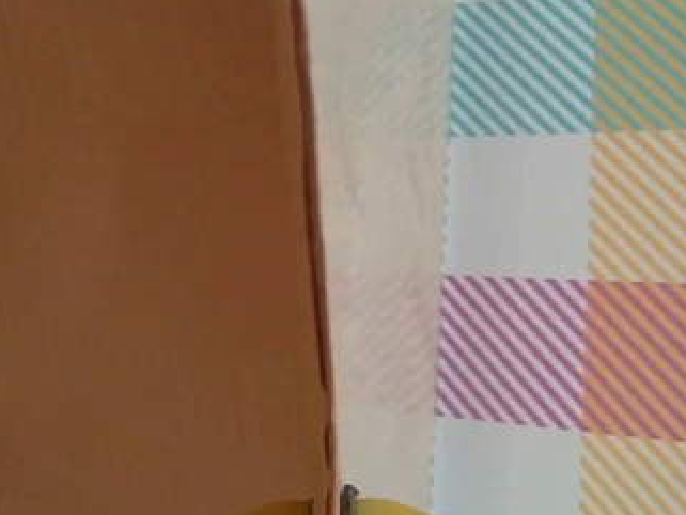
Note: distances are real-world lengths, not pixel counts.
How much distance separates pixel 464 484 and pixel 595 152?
0.212 metres

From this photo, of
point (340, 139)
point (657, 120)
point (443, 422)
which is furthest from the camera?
point (443, 422)

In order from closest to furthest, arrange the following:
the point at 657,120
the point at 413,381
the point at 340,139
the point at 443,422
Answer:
the point at 340,139, the point at 413,381, the point at 657,120, the point at 443,422

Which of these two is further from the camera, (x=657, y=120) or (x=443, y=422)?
(x=443, y=422)

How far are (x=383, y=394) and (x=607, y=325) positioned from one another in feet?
0.502

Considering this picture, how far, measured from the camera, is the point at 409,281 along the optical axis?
17.50 inches

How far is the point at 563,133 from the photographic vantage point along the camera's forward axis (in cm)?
50.3

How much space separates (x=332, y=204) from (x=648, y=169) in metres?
0.221

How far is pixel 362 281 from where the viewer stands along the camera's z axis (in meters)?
0.388

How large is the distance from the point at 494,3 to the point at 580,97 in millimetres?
83

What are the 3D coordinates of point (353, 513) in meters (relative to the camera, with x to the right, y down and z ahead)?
(0.001, 0.026, 0.087)

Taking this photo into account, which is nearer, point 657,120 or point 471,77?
point 657,120

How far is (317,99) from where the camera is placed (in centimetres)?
34.1

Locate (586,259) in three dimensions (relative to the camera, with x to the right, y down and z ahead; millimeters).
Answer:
(142, 1, 493)

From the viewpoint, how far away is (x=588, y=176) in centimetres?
49.6

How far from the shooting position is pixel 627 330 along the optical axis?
482 mm

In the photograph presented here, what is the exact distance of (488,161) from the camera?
52.0cm

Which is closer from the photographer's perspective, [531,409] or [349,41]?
[349,41]

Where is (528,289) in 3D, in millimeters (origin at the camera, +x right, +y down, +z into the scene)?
(111, 19, 505)

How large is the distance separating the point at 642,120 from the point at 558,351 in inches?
5.59

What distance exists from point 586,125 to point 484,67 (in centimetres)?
7.4

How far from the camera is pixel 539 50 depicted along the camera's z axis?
1.680 ft

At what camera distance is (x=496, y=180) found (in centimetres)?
51.7
